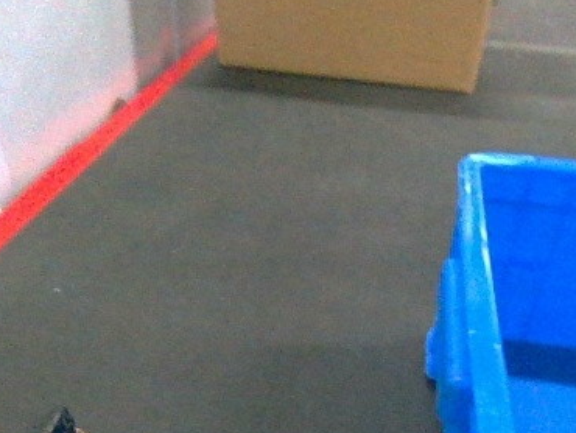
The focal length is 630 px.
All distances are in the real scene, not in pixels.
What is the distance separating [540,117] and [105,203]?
2.304ft

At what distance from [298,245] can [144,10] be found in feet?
2.088

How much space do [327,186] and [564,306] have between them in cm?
37.0

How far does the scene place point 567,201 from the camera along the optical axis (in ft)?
1.495

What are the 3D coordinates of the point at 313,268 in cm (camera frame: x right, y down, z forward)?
(2.6, 5.3, 64.0)

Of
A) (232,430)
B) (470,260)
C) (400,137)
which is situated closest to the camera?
(470,260)

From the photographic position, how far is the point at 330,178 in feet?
2.709

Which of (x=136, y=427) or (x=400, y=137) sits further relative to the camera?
(x=400, y=137)

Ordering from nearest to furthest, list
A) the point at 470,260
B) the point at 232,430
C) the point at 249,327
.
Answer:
the point at 470,260
the point at 232,430
the point at 249,327

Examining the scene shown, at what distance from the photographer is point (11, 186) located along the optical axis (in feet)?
2.572

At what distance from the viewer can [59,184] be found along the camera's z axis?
81.0 centimetres

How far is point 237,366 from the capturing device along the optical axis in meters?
0.508

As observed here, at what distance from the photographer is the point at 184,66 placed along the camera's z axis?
1.265 m

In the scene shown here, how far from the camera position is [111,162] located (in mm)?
861

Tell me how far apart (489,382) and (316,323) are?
1.004 feet

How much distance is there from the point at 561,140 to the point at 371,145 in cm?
29.1

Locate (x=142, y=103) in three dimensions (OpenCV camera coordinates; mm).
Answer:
(-238, -183, 1064)

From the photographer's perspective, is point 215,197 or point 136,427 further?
point 215,197

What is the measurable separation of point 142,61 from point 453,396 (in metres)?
0.982

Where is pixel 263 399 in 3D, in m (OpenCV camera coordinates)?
(-0.019, 0.141, 0.475)

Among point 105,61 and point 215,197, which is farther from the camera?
point 105,61

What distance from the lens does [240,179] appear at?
2.698 feet

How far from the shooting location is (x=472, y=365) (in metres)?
0.273
